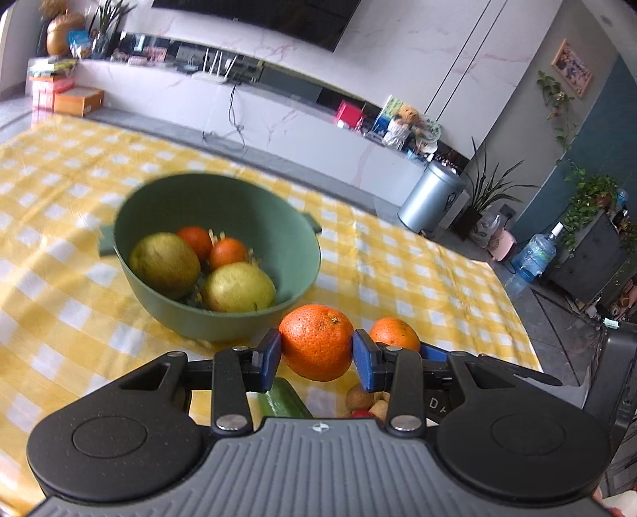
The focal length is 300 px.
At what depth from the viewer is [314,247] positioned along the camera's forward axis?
29.6 cm

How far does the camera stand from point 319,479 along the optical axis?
0.045 meters

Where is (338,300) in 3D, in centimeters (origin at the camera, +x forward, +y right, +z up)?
(37.6, 2.4, -4.3)

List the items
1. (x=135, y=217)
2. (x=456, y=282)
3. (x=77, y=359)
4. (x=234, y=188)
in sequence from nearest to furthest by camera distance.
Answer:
(x=77, y=359) → (x=135, y=217) → (x=234, y=188) → (x=456, y=282)

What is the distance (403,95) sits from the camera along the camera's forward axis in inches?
63.18

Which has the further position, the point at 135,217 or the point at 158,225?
the point at 158,225

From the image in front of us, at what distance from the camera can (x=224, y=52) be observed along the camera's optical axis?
55.09 inches

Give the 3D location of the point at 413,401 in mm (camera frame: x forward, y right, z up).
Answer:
(68, 24, -35)

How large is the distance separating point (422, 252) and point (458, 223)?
161.5 cm

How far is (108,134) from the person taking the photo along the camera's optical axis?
42.5 centimetres

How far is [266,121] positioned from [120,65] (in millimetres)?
1045

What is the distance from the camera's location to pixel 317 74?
1.537 meters

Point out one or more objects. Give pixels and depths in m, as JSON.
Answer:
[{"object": "orange", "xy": [317, 342], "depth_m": 0.139}]

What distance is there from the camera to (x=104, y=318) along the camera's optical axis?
219 mm

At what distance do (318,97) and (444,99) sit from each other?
2.714 feet

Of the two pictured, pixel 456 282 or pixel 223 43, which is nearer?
pixel 456 282

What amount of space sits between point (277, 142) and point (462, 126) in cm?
125.0

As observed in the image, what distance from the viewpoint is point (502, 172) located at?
188.7 centimetres
